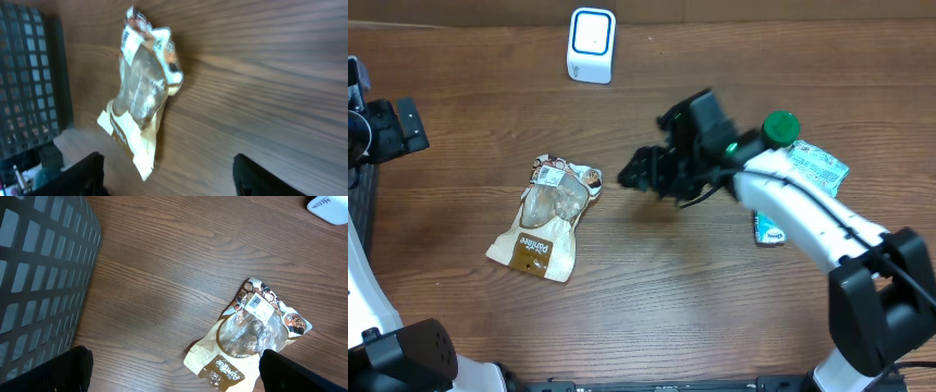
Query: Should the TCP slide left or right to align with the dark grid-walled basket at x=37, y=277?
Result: Left
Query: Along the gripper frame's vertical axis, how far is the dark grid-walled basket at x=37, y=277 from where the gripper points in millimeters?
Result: Up 8 millimetres
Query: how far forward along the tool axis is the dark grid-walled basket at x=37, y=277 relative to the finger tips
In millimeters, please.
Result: 98 millimetres
